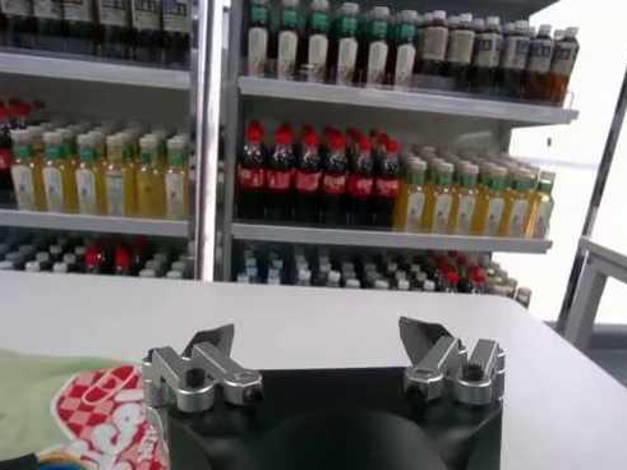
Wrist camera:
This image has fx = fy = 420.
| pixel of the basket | Not visible |
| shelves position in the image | 395,238 |
